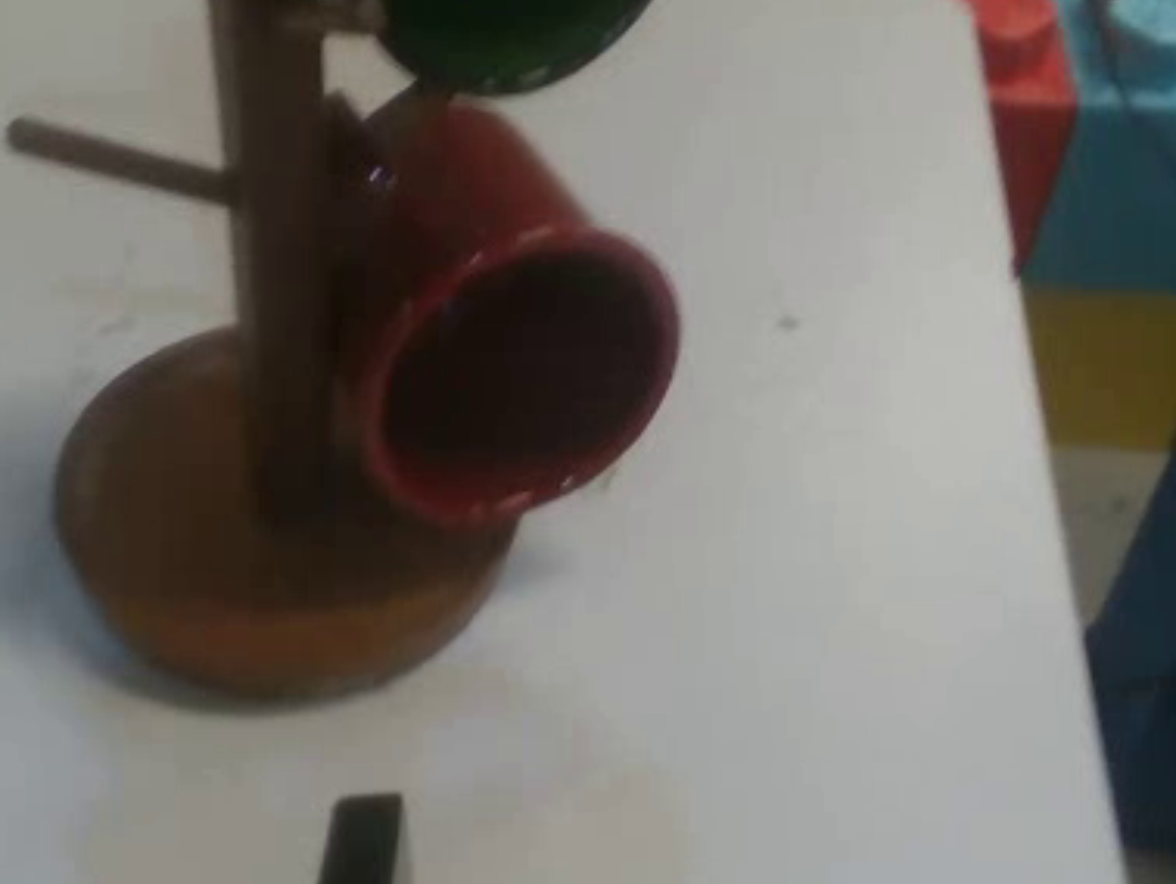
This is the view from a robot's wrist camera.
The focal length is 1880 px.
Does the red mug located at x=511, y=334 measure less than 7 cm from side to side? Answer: no
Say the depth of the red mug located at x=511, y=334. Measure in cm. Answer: Around 58.2 cm.
